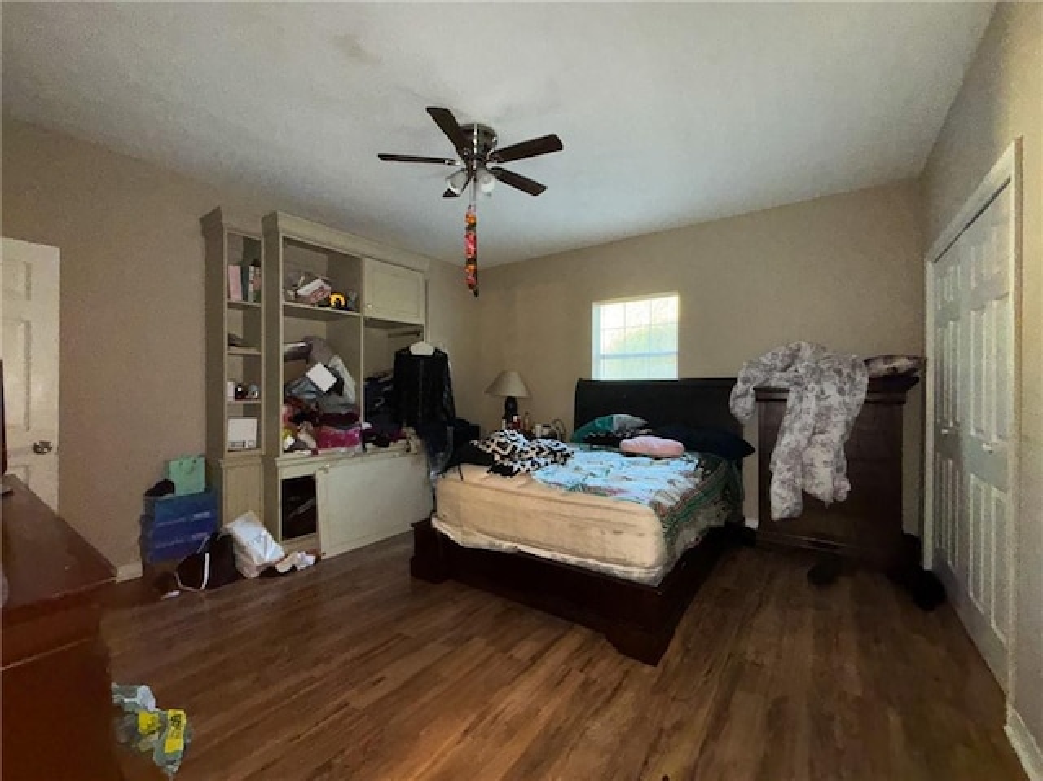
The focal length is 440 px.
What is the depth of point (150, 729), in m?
0.97
